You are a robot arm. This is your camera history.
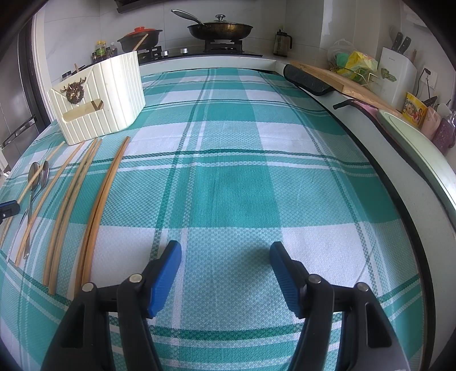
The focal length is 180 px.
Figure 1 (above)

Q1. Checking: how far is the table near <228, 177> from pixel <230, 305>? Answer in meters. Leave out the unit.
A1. 0.105

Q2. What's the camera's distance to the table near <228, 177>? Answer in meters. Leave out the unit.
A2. 0.155

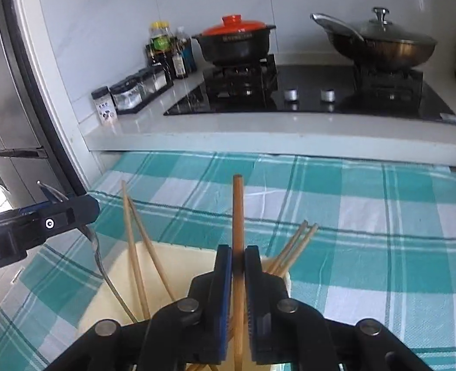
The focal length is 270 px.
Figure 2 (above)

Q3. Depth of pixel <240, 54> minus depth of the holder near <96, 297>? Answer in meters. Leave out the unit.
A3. 0.436

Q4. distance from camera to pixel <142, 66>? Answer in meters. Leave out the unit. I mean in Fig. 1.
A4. 0.438

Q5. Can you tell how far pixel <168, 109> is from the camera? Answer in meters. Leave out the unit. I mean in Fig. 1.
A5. 0.257

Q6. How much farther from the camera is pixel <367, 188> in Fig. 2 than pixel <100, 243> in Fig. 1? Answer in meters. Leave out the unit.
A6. 0.277

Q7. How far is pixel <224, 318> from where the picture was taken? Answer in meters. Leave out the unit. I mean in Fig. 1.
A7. 0.085

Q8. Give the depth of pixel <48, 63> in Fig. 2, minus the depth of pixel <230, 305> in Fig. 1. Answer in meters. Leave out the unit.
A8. 0.421

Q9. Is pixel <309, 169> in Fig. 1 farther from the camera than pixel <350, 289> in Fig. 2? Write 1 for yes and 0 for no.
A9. 0

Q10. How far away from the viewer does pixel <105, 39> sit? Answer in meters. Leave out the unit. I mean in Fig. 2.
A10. 0.672

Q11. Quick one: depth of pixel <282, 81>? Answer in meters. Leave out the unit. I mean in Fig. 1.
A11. 0.425

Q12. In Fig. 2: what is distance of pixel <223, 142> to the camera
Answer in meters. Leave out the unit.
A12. 0.524

